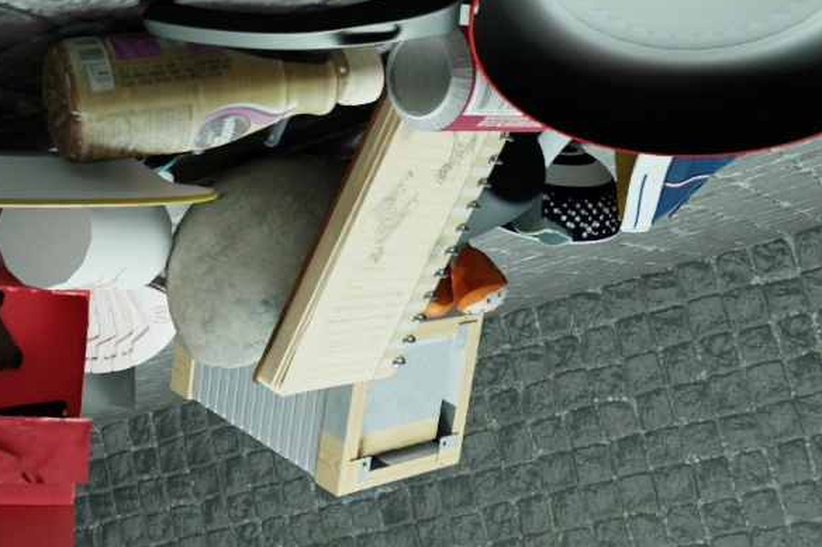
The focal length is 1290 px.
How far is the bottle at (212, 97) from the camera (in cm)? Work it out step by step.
Edges: (42, 99), (384, 76)
True size ≈ 16.9 cm
Apparent size = sqrt((384 - 42)^2 + (99 - 76)^2) = 343 px
Distance from the camera = focal length * true size / apparent size = 1290 * 16.9 / 343 = 63.6 cm
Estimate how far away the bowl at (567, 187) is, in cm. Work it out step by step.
Edges: (499, 228), (621, 227)
True size ≈ 10.4 cm
Apparent size = sqrt((621 - 499)^2 + (228 - 227)^2) = 122 px
Distance from the camera = focal length * true size / apparent size = 1290 * 10.4 / 122 = 110.0 cm
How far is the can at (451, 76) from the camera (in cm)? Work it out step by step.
Edges: (403, 122), (541, 124)
True size ≈ 7.8 cm
Apparent size = sqrt((541 - 403)^2 + (124 - 122)^2) = 138 px
Distance from the camera = focal length * true size / apparent size = 1290 * 7.8 / 138 = 72.9 cm
